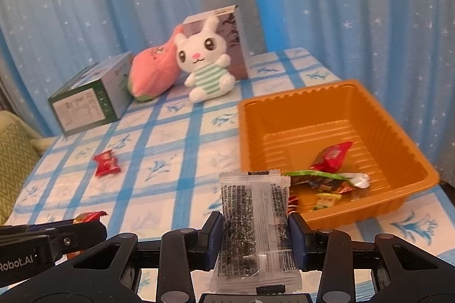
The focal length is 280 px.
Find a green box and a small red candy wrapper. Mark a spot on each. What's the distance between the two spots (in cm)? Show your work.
Green box: pixel (95, 98), depth ≈ 63.0 cm
Small red candy wrapper: pixel (330, 159), depth ≈ 34.8 cm
Difference across the image ≈ 54.0 cm
Depth difference = 63.0 - 34.8 = 28.2 cm
Distance = √(difference across the image² + depth difference²) = √(54.0² + 28.2²) = 60.9 cm
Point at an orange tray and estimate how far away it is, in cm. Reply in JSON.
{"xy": [285, 129], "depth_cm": 48.7}
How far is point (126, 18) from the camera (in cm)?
87.5
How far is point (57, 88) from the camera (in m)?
1.115
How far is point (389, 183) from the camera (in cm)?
34.4
